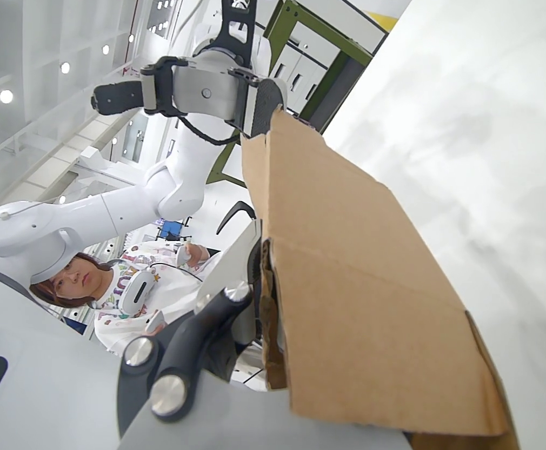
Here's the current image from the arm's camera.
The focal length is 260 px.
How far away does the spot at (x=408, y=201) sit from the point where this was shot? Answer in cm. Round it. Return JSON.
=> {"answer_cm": 31}
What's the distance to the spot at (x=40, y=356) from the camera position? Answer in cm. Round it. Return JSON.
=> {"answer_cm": 32}
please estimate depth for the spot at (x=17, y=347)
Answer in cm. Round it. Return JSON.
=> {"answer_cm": 30}
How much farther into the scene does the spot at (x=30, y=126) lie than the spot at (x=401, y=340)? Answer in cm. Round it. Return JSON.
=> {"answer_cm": 427}
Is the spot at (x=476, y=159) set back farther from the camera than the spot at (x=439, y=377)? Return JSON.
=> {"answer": true}
